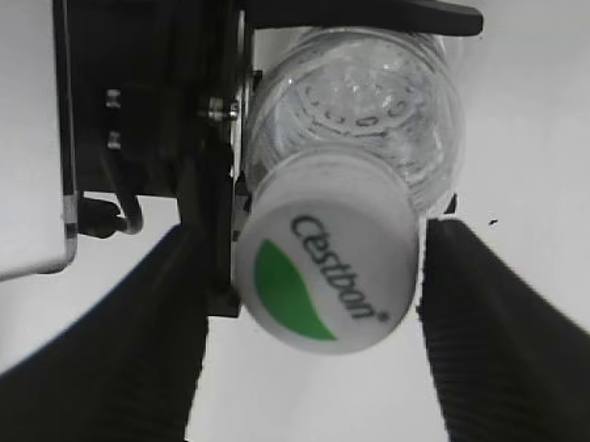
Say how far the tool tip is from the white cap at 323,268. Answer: 0.7 inches
